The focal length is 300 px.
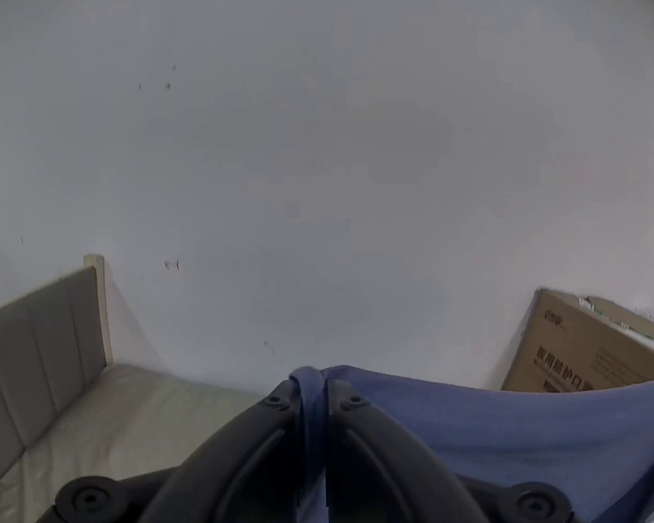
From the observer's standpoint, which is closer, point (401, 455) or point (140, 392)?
point (401, 455)

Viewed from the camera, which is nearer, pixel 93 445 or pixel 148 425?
pixel 93 445

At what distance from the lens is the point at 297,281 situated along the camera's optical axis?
0.887m

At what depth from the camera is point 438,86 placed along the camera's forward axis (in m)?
0.771

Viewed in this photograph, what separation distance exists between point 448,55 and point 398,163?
1.329ft

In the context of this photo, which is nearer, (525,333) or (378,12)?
(378,12)

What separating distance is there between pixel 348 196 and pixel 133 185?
654 mm

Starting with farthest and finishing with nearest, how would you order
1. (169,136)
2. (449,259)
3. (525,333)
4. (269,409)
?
(525,333), (449,259), (169,136), (269,409)

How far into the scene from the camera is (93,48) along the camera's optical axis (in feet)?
2.144

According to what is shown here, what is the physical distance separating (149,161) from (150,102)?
187mm

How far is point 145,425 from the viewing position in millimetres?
661

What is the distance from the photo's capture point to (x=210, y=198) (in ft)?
2.671

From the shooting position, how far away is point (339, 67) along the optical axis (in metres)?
0.748

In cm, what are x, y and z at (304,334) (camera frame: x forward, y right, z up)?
(92.8, -6.8, -22.9)

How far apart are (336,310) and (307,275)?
139mm

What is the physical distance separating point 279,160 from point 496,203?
0.685 m

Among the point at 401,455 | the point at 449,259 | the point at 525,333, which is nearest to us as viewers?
the point at 401,455

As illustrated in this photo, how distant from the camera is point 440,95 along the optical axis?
0.779 meters

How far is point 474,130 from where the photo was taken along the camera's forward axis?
2.648 feet

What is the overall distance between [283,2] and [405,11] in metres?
0.377

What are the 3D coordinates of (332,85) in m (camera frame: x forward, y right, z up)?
(0.759, 0.019, 0.496)

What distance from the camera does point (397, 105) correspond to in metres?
0.782

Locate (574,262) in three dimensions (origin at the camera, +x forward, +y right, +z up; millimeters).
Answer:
(937, 972, -11)
